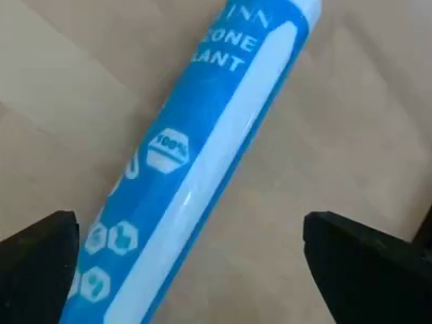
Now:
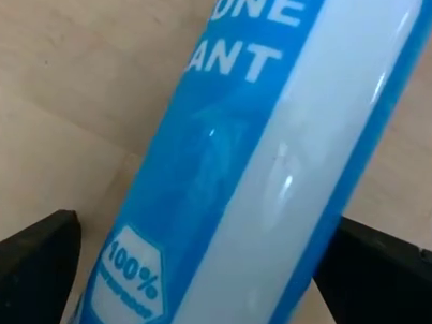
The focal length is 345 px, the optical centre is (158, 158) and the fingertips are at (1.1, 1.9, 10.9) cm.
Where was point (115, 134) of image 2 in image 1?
[137, 89]
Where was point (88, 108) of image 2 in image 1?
[125, 71]
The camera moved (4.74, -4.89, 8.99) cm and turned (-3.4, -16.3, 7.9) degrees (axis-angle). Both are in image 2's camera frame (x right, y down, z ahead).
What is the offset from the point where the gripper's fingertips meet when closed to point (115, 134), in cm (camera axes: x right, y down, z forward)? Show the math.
In image 1: (137, 89)
Lens distortion: small
With the camera's turn undone = (137, 89) rotated by (3.4, 16.3, -7.9) degrees = (225, 63)
Shift in x = 225 - 115 = 110 px
Pixels from centre = 225 - 158 = 67 px
Depth = (focal length × move right - pixels from centre × move ahead) / shift = (345 × 4.74 - 67 × 8.99) / 110 = (1635.3 - 602.33) / 110 = 1032.97 / 110 = 9.4 cm
Right of the camera = (x - centre x) × depth / focal length = (115 - 158) × 9.4 / 345 = -1.2 cm
Down from the camera = (y - centre y) × depth / focal length = (134 - 158) × 9.4 / 345 = -0.7 cm
From the fingertips = (right, down, depth) - fingertips = (-1.2, -0.7, 9.4) - (1.1, 1.9, 10.9) = (-2.3, -2.6, -1.5) cm
If I closed now, would that point be between the fingertips? no
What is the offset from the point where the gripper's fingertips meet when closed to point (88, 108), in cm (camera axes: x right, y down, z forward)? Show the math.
In image 1: (125, 71)
Lens distortion: small
With the camera's turn undone = (125, 71) rotated by (3.4, 16.3, -7.9) degrees = (210, 47)
Shift in x = 210 - 88 = 122 px
Pixels from centre = 210 - 158 = 52 px
Depth = (focal length × move right - pixels from centre × move ahead) / shift = (345 × 4.74 - 52 × 8.99) / 122 = (1635.3 - 467.48) / 122 = 1167.82 / 122 = 9.6 cm
Right of the camera = (x - centre x) × depth / focal length = (88 - 158) × 9.6 / 345 = -1.9 cm
Down from the camera = (y - centre y) × depth / focal length = (108 - 158) × 9.6 / 345 = -1.4 cm
From the fingertips = (right, down, depth) - fingertips = (-1.9, -1.4, 9.6) - (1.1, 1.9, 10.9) = (-3.0, -3.3, -1.3) cm
If I closed now, would that point be between the fingertips? no
